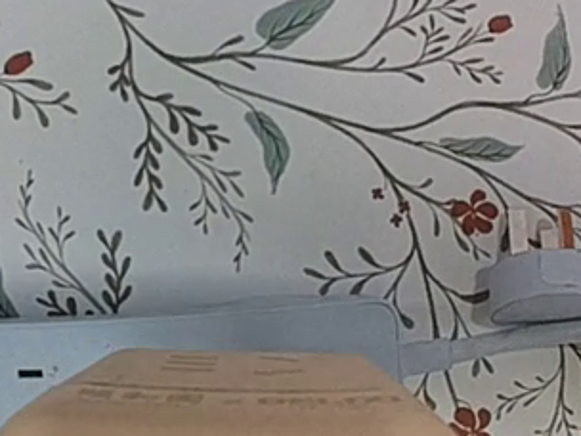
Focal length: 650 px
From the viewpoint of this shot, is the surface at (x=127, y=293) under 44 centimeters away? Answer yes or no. yes
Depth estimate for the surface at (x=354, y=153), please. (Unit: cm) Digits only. 21.2
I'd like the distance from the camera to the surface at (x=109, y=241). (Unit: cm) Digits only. 20.8
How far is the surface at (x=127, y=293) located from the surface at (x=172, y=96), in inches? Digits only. 2.6
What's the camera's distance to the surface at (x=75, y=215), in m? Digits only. 0.207
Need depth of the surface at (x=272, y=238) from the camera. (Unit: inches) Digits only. 8.3
